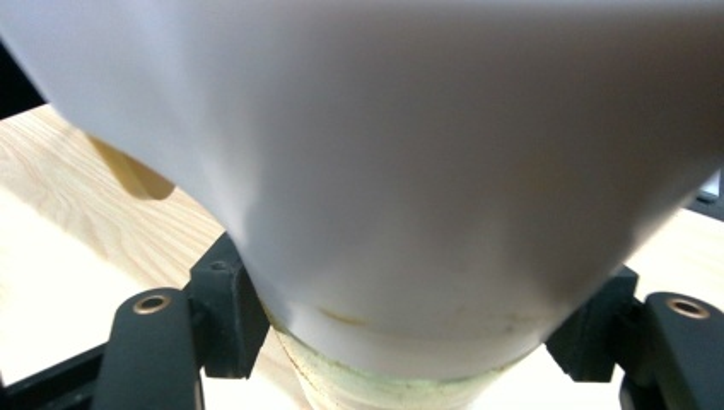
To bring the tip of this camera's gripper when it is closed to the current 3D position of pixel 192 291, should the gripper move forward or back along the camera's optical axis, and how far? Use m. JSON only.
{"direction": "back", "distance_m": 0.038}

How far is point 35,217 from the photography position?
1.152 ft

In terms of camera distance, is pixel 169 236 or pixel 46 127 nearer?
pixel 169 236

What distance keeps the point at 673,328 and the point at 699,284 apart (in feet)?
1.30

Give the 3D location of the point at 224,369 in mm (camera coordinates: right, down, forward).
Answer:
(-28, 34, 76)

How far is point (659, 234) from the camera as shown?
38.6 centimetres

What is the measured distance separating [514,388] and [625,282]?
0.24 m

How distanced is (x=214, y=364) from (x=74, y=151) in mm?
476

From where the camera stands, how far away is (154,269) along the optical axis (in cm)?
31.8

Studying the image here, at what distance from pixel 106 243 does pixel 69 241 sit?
3.4cm

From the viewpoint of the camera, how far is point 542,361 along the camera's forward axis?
28.1 cm

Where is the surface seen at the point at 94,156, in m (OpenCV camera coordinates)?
(-0.306, -0.057, 0.424)

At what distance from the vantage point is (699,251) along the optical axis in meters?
0.38

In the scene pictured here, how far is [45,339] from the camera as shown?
0.880 ft

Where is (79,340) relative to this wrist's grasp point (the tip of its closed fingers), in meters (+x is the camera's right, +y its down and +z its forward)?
(-0.214, 0.090, 0.155)

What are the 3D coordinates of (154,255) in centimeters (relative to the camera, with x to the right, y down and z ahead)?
(-18.4, 4.4, 32.9)

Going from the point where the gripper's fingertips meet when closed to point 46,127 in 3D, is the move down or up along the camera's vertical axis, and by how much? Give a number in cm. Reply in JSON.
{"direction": "up", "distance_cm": 10.8}

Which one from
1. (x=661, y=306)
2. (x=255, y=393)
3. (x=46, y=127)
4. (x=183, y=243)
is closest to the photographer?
(x=661, y=306)

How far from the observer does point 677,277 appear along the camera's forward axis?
13.79 inches

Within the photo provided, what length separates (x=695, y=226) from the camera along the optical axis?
1.306ft

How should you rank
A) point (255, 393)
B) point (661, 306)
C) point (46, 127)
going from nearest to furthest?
point (661, 306) → point (255, 393) → point (46, 127)

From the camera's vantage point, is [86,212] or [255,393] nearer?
[255,393]

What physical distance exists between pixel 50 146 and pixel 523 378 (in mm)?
550

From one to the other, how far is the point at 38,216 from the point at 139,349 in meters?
0.41

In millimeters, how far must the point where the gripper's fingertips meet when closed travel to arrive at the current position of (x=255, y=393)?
204

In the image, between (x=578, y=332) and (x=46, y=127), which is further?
(x=46, y=127)

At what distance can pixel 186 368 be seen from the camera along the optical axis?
0.177 ft
